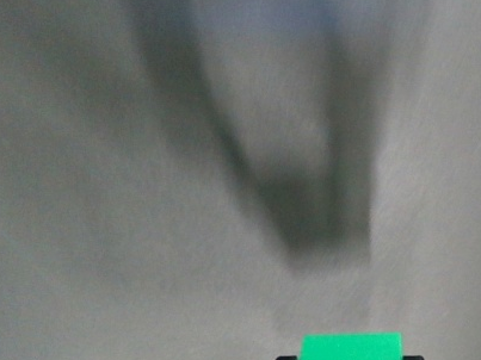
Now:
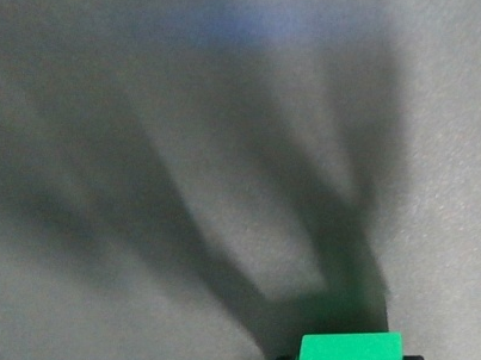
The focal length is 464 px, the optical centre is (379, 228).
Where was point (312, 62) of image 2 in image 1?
[217, 264]
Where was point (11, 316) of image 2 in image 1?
out of view
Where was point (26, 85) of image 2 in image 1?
[34, 253]
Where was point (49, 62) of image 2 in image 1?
[52, 245]
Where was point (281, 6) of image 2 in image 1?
[201, 239]
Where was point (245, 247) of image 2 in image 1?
[159, 343]
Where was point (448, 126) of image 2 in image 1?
[301, 302]
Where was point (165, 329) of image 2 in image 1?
out of view
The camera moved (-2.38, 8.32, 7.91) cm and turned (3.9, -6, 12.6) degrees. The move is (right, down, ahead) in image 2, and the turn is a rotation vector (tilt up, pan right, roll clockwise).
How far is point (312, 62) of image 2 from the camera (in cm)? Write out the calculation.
In image 1: (217, 264)
Lens distortion: small
Corrected for the turn = (217, 264) rotated by (-3.9, 6, -12.6) degrees = (283, 323)
Shift in y = 323 − 62 = 261 px
Pixels from centre = 323 − 228 = 95 px
Depth = (focal length × move down − pixels from centre × move ahead) ÷ shift = (464 × 8.32 − 95 × 7.91) ÷ 261 = (3860.48 − 751.45) ÷ 261 = 3109.03 ÷ 261 = 11.9 cm
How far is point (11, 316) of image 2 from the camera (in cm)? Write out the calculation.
In image 1: out of view, so can't triangulate
Estimated depth ≈ 14.3 cm
